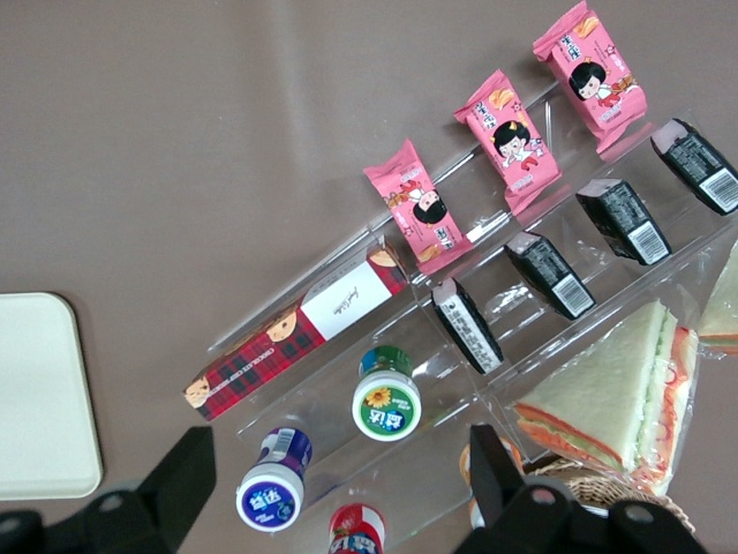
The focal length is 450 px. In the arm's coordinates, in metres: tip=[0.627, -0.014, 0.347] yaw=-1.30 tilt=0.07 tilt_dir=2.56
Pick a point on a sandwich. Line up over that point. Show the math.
Sandwich: at (608, 412)
Going straight down, the gripper lands at: (378, 290)
Gap right in the picture ≈ 0.152 m
Gap up in the picture ≈ -0.058 m
Picture right, in the arm's axes = (cos(yaw), sin(yaw)) = (cos(-1.30), sin(-1.30)) = (0.267, -0.964)
Picture up, in the arm's axes = (-sin(yaw), cos(yaw)) = (0.964, 0.267)
Move = gap right · picture right + gap up · picture up = 0.152 · (0.267, -0.964) + (-0.058) · (0.964, 0.267) = (-0.015, -0.162) m
Target = tip + move = (0.627, -0.014) + (-0.015, -0.162) = (0.612, -0.176) m
Distance to move = √((-0.015)² + (-0.162)²) = 0.163 m
Lined up to begin with (within 0.02 m)? 0.163 ≥ 0.02, so no
